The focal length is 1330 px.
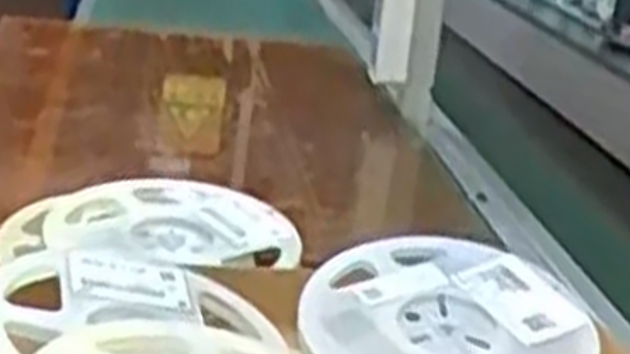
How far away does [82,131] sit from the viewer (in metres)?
1.260

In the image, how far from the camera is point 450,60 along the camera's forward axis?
149.9cm

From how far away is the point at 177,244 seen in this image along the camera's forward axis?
0.934 metres

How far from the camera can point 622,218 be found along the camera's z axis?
158.5 cm

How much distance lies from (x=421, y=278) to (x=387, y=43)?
2.212 ft

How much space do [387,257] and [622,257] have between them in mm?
801

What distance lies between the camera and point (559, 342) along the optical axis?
81.2 centimetres

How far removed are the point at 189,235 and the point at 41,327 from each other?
0.828 feet

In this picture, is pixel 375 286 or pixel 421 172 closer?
pixel 375 286

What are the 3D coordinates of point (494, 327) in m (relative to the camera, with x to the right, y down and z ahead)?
(0.110, 0.093, 0.823)

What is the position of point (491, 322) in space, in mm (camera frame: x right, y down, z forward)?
(108, 90, 827)

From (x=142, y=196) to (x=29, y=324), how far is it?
1.045 ft

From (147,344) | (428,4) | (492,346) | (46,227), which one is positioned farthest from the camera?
(428,4)

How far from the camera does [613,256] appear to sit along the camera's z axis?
5.263ft

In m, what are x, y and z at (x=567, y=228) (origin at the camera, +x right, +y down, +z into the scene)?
(0.295, 0.061, 1.582)

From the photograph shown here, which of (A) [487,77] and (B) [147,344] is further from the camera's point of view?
(A) [487,77]

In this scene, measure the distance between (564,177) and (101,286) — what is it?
0.897m

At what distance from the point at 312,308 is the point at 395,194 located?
0.669 m

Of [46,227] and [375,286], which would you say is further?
[46,227]

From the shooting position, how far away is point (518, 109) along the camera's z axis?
1.538 m

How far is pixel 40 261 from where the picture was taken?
0.783m

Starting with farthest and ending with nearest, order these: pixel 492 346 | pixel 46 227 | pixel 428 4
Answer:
pixel 428 4 → pixel 46 227 → pixel 492 346

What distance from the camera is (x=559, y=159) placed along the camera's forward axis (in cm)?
156.0
